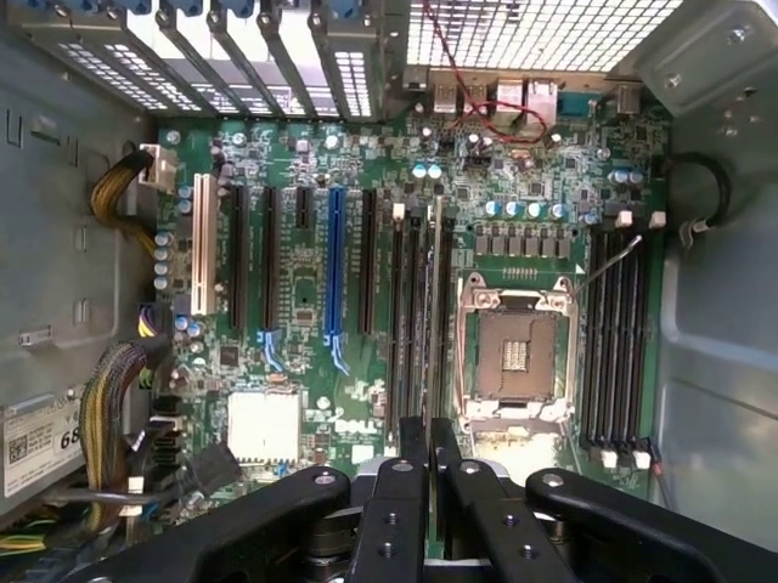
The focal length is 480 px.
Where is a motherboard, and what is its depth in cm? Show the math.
Position in the image: (360, 278)
Endpoints: (169, 315), (659, 293)
Span in pixels = sqrt((659 - 169)^2 + (315 - 293)^2) = 490 px
Physical span: about 31.1 cm
Depth = focal length * physical span / span in pixels = 480 * 31.1 / 490 = 30.5 cm
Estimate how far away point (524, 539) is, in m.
0.078
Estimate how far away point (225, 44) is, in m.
0.202
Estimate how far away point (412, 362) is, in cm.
30.2
